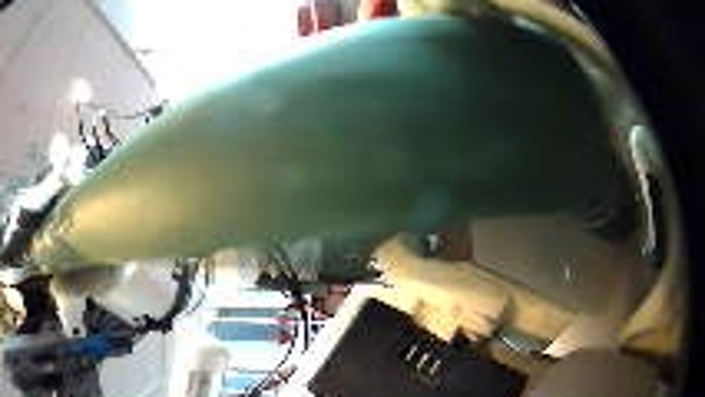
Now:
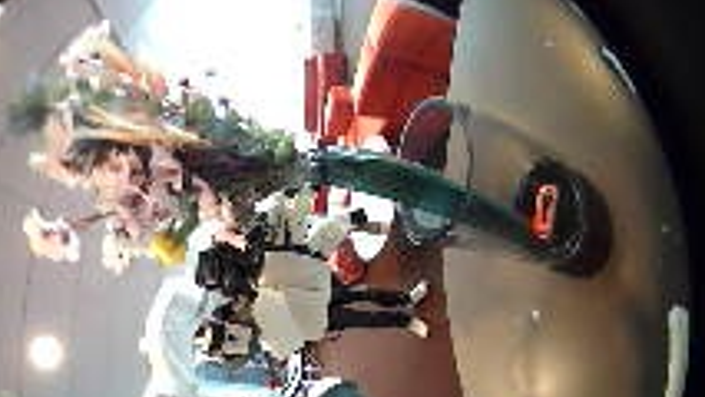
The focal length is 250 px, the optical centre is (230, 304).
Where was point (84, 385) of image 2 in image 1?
hidden
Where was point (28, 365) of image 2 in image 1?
hidden
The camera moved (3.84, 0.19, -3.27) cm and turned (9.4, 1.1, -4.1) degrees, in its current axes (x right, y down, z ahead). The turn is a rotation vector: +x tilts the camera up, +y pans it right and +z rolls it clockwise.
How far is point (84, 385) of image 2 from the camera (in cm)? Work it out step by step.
Match in image 1: hidden, so can't triangulate
Estimated depth ~ 205.9 cm
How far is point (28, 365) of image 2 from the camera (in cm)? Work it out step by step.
Match in image 1: hidden, so can't triangulate
Estimated depth ~ 147.1 cm
